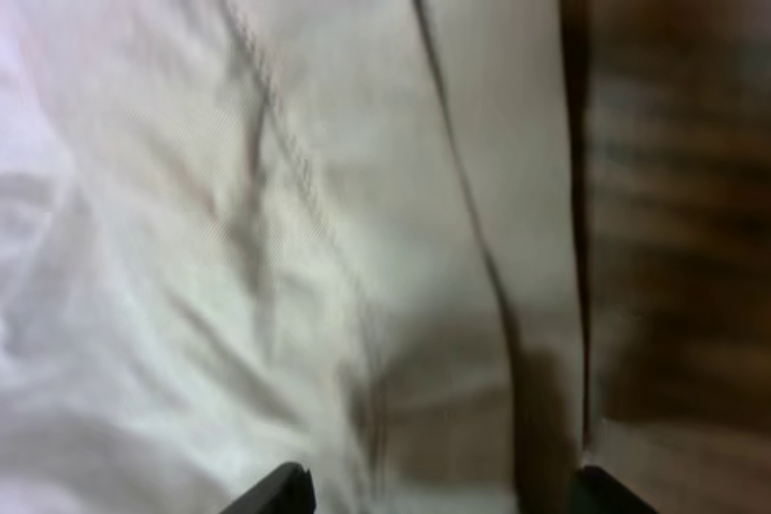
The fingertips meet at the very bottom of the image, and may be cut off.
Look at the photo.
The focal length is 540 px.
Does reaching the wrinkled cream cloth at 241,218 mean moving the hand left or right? left
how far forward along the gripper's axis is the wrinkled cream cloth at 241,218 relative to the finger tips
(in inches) about 2in
